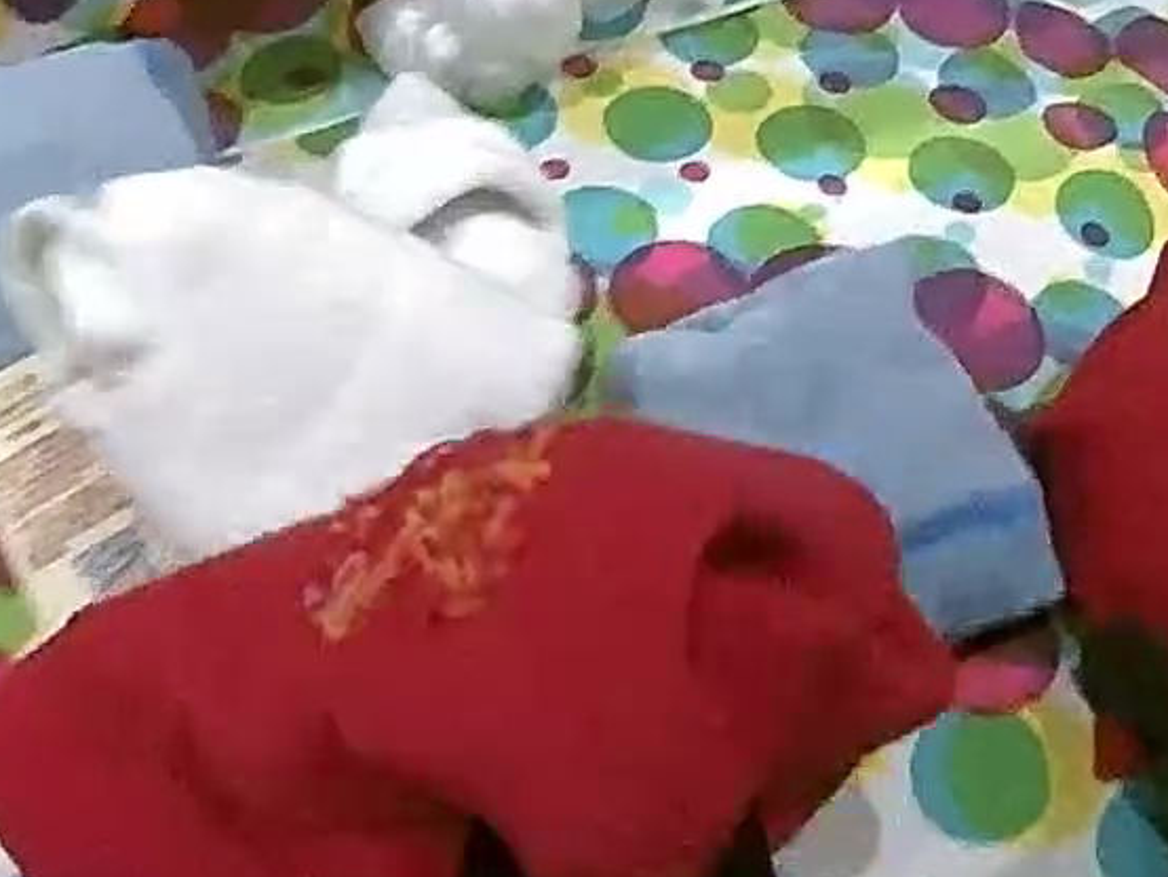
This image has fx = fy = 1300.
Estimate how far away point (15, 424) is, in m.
0.20
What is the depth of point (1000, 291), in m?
0.25
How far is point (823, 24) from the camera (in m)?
0.29
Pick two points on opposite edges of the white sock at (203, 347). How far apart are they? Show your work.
Actual span ≈ 5.8 cm
Opposite edges: (59, 411), (433, 246)
Span in pixels = √((433 - 59)² + (411 - 246)²) = 409 px
